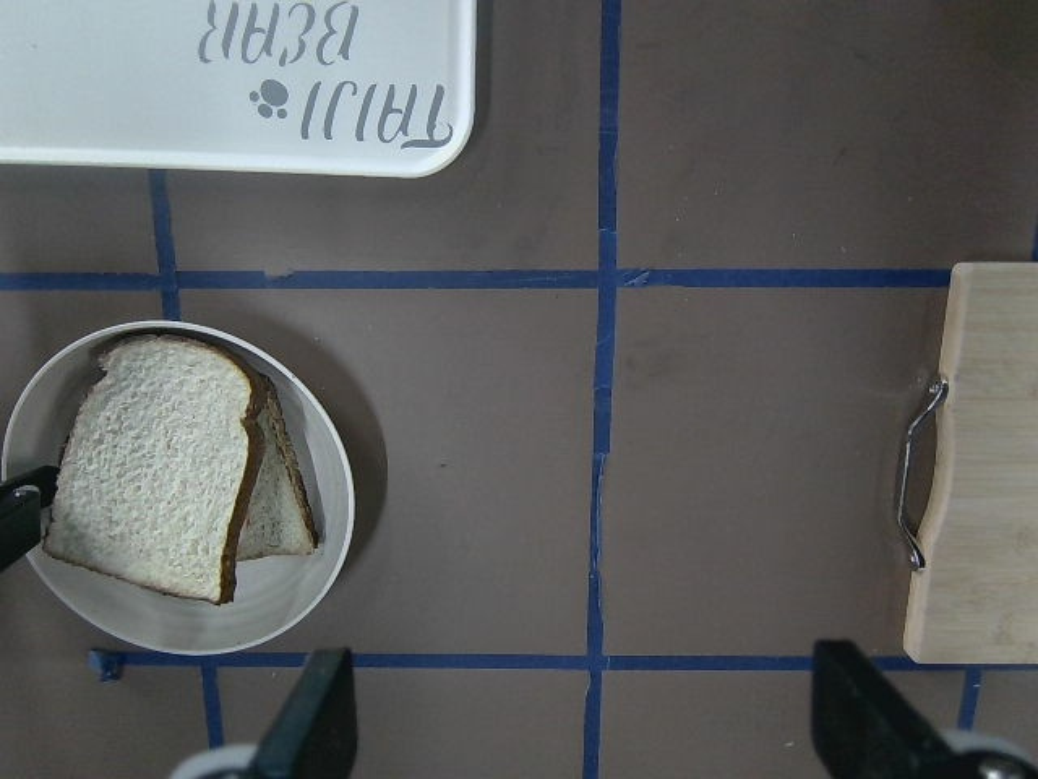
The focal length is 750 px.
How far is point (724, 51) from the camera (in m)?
0.389
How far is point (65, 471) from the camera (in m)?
0.411
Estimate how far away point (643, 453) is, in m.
0.440
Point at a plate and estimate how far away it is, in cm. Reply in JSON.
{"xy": [279, 591], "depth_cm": 45.2}
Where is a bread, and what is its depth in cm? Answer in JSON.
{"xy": [179, 434], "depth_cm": 40.4}
